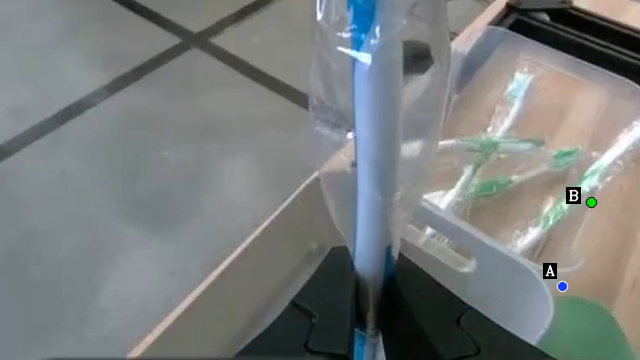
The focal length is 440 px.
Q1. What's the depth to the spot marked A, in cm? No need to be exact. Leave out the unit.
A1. 29

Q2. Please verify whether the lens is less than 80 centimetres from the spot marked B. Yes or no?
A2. yes

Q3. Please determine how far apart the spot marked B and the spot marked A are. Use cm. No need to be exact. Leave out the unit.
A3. 8

